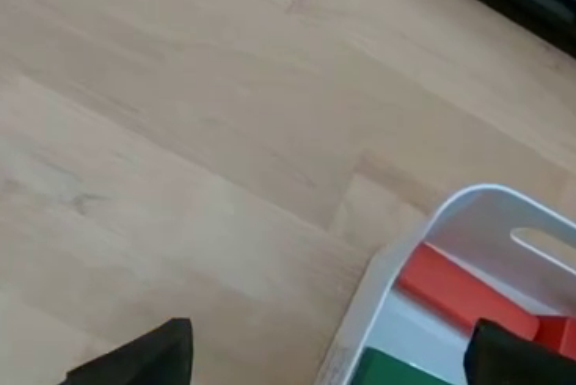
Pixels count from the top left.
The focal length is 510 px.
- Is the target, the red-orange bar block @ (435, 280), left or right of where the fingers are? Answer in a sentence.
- The red-orange bar block @ (435, 280) is positioned to the gripper's right.
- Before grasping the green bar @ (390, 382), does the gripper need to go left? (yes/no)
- No.
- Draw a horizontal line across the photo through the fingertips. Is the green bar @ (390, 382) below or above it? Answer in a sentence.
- In the photo, the green bar @ (390, 382) is below the fingertips.
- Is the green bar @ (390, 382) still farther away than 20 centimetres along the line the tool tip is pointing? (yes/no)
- No.
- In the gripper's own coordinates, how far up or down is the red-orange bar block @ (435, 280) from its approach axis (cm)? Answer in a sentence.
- The gripper's vertical error to the red-orange bar block @ (435, 280), expressed in its own frame, is 4.4 centimetres down.
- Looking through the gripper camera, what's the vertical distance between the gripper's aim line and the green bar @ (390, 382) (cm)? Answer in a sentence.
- In the end effector frame, the vertical misalignment between the approach axis and the green bar @ (390, 382) is 8.8 centimetres down.
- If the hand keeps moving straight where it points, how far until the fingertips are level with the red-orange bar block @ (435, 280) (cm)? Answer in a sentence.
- Ignoring sideways offset, the red-orange bar block @ (435, 280) is ahead of the fingertips along the gripper's pointing direction by 12.6 centimetres.
